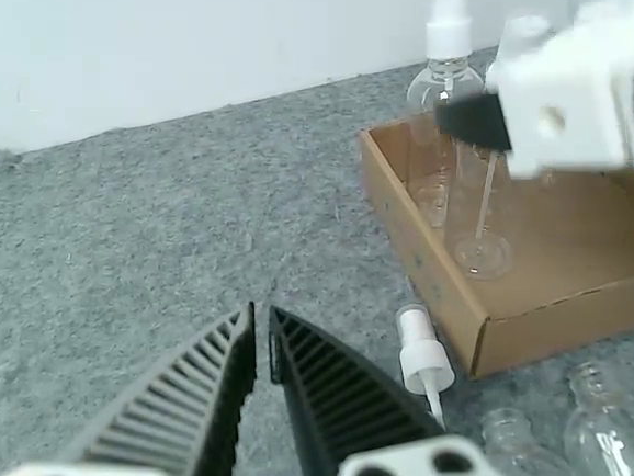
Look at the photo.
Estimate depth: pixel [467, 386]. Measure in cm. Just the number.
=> 23.3
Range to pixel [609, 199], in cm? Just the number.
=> 29.9
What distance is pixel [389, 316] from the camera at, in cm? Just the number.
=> 26.3
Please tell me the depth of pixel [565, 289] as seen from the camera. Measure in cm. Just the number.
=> 26.2
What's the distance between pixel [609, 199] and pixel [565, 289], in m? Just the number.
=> 0.077
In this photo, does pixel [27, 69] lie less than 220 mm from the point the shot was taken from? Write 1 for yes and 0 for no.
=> 0
